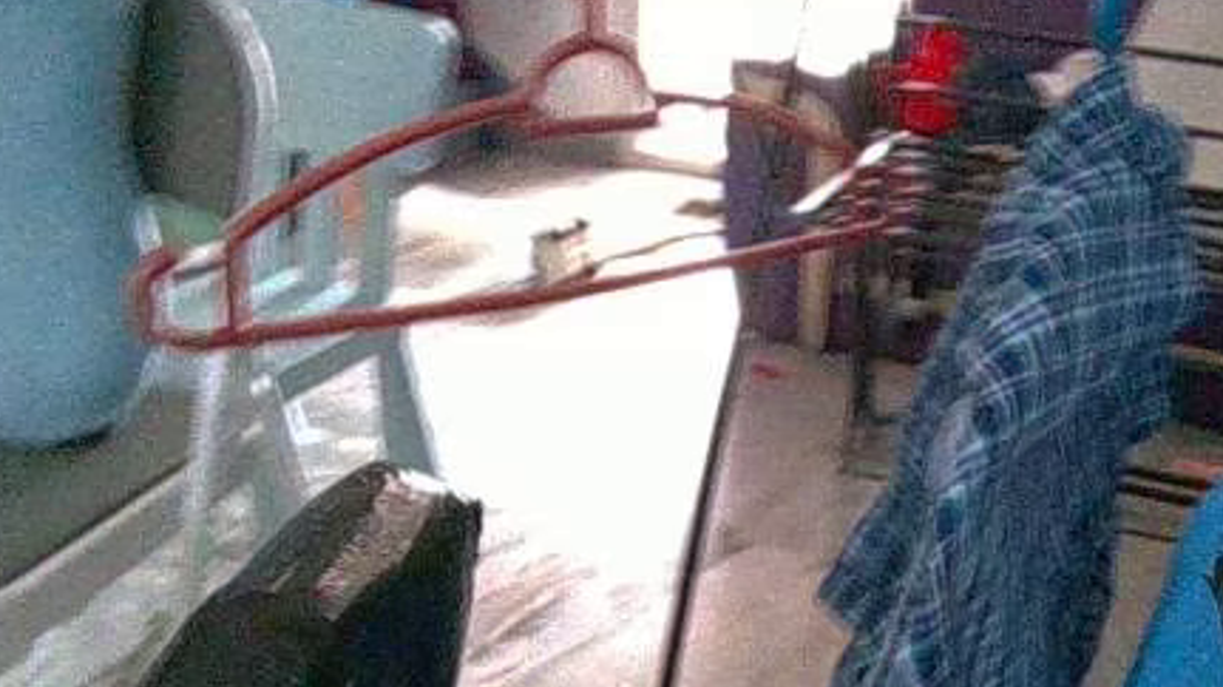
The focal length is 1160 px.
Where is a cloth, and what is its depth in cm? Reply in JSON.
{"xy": [969, 586], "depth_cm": 43.6}
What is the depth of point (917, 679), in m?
0.43
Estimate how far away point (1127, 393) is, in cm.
46.1
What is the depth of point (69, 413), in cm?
84.3
